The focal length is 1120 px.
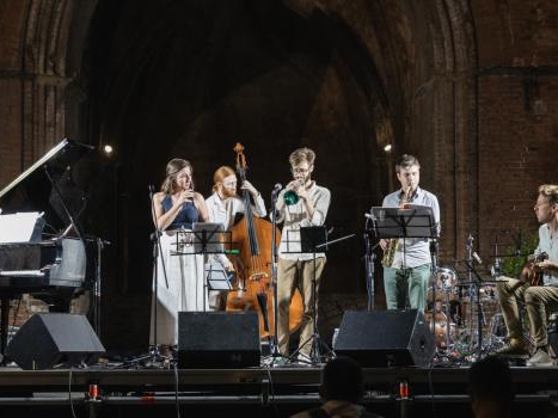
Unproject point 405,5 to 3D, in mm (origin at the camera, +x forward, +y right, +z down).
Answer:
(17245, 1952, -3141)

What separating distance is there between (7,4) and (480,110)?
6.72 m

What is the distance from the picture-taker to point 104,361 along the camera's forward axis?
38.6 feet

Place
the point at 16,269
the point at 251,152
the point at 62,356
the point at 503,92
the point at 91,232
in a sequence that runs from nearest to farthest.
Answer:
the point at 62,356
the point at 16,269
the point at 503,92
the point at 91,232
the point at 251,152

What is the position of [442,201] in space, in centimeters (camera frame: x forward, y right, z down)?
(1552, 227, -11)

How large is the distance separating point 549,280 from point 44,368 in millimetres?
4392

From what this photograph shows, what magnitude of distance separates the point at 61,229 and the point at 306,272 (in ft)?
9.11

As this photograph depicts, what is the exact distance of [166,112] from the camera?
2667cm

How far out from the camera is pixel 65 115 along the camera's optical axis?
636 inches

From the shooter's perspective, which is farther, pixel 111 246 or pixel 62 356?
pixel 111 246

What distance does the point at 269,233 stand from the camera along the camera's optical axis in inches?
456

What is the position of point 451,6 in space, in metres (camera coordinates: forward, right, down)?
(15.66, 2.41, -2.83)

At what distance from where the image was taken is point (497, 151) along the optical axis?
15328 mm

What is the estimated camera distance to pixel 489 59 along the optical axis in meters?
15.5

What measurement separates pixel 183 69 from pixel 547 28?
1259 cm

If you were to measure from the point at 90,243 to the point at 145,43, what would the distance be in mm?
14148

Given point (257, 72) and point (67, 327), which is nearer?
point (67, 327)

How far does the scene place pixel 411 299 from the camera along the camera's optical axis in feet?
33.5

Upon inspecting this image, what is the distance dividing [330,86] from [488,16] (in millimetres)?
11376

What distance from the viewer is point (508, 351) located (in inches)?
384

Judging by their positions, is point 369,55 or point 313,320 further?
point 369,55

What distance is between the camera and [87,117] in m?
22.5

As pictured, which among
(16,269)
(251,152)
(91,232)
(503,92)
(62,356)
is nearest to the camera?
(62,356)
